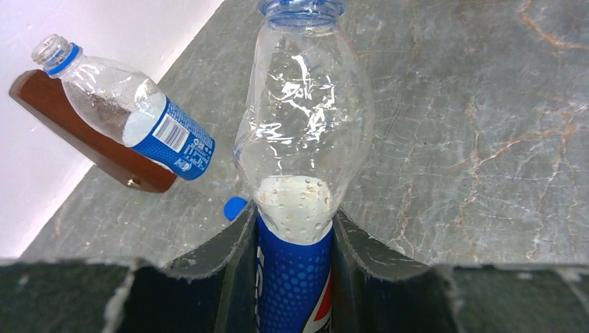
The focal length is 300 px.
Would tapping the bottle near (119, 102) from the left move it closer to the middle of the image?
Yes

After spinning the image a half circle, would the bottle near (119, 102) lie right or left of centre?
Right

